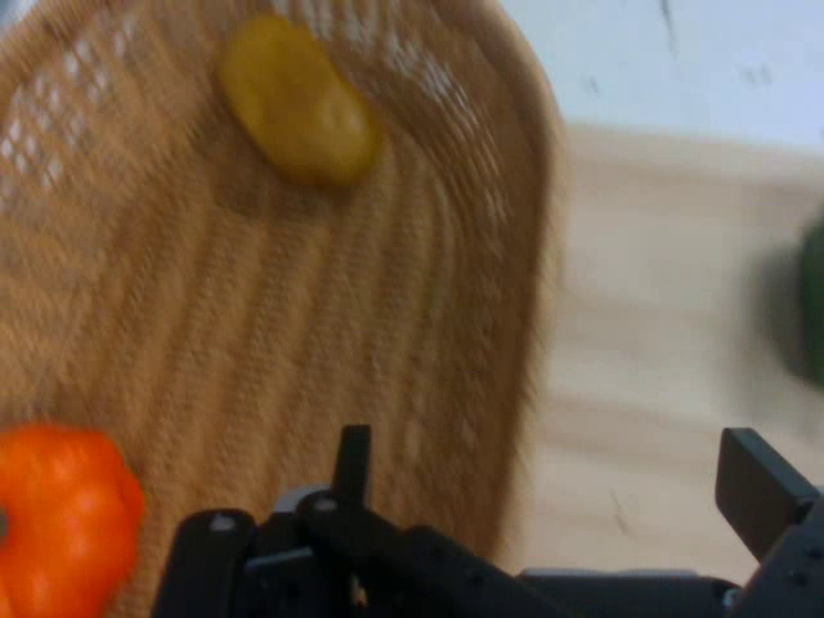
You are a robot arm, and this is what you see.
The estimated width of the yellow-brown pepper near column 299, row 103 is 1.9 inches.
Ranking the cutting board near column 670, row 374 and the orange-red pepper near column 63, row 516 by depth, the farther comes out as the cutting board.
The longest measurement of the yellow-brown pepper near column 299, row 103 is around 3.5 inches.
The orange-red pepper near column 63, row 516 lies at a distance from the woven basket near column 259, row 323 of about 4.6 inches.
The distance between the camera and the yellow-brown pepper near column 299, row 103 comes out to 13.5 inches.
